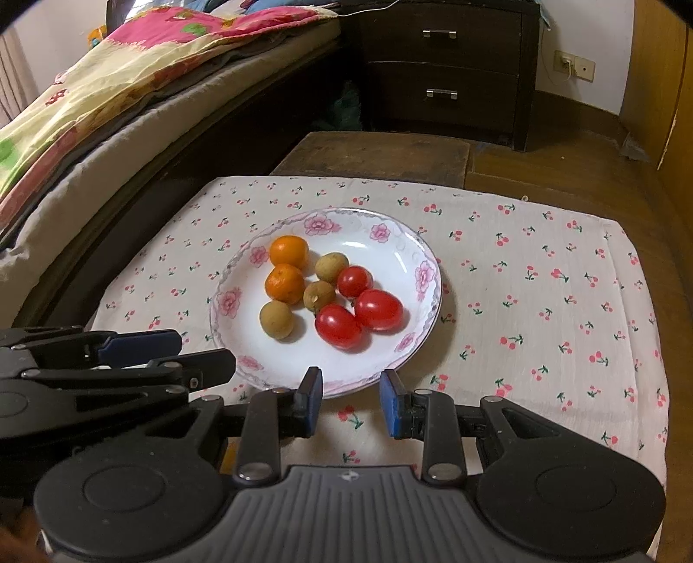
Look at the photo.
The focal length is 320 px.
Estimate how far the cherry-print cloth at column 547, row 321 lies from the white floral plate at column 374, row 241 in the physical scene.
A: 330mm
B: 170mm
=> B: 170mm
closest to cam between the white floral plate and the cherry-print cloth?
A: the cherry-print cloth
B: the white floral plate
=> A: the cherry-print cloth
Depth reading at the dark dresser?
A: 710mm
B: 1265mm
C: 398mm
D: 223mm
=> A: 710mm
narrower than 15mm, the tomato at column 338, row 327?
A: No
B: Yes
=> A: No
